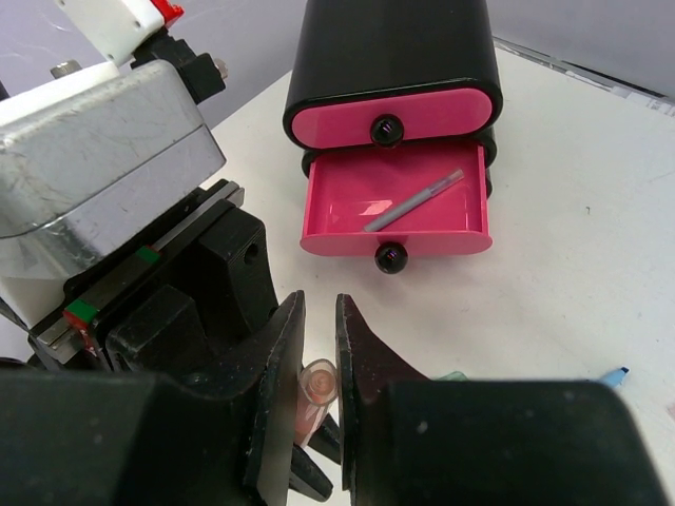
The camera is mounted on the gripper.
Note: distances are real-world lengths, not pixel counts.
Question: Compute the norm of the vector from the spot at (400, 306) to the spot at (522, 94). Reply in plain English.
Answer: In the real scene, the spot at (400, 306) and the spot at (522, 94) are separated by 317 mm, point to point.

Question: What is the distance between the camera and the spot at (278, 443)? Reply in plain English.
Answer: The z-distance from the camera to the spot at (278, 443) is 83 mm.

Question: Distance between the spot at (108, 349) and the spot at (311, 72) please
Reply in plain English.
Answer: The Euclidean distance from the spot at (108, 349) to the spot at (311, 72) measures 300 mm.

